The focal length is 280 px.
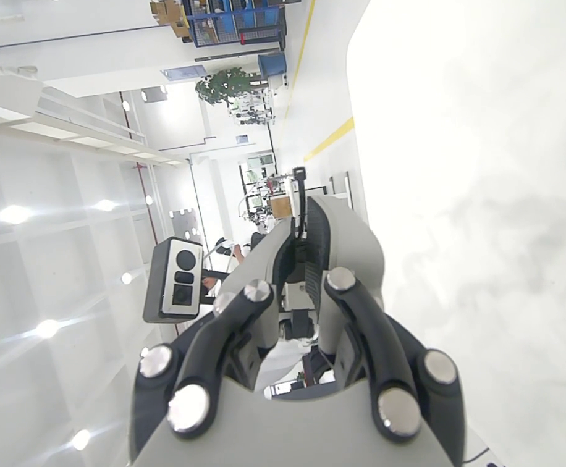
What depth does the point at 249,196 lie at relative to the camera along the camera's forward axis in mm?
6392

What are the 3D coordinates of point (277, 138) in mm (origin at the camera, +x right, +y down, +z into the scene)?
(-108, -2357, 6593)

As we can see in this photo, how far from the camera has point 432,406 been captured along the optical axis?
0.067m

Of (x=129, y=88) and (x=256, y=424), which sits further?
(x=129, y=88)

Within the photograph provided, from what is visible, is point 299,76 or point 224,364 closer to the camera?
point 224,364

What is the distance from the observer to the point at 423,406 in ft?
0.224

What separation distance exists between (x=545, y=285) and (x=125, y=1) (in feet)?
18.315

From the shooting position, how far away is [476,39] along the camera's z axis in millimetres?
218

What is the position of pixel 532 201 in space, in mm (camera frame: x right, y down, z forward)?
(188, -25, 195)

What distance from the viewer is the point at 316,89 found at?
3.274m

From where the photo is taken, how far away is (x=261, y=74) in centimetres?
470.4

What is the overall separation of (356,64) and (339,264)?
518 mm

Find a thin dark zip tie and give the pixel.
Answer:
(299, 176)

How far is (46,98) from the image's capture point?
15.063 ft

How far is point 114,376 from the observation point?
509.7 cm

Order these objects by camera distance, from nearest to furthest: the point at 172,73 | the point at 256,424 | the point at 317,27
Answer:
the point at 256,424
the point at 317,27
the point at 172,73

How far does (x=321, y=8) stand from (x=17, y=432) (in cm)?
601.7

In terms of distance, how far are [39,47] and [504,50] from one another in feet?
18.966
